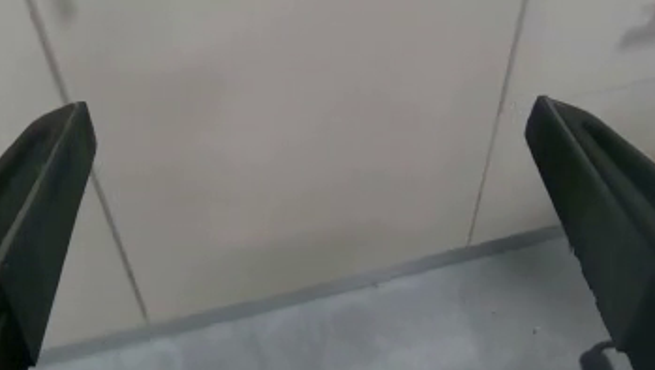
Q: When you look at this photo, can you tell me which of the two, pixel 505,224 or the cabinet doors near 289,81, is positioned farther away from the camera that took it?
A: pixel 505,224
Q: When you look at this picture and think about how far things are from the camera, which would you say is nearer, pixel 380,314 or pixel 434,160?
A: pixel 434,160
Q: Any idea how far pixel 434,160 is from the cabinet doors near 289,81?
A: 20.7cm
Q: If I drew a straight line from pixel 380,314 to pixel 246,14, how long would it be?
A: 50.8cm
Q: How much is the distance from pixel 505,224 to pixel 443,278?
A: 13.7cm
